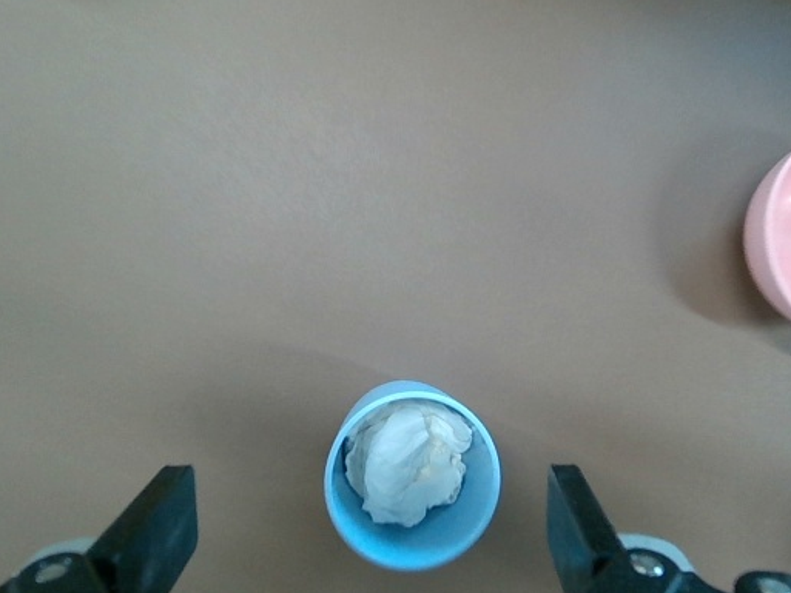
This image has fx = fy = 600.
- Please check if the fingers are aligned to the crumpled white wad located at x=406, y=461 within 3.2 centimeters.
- No.
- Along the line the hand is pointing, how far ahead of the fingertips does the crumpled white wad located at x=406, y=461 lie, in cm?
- 13.4 centimeters.
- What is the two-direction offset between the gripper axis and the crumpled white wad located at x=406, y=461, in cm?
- Right by 0.8 centimeters / down by 5.6 centimeters.
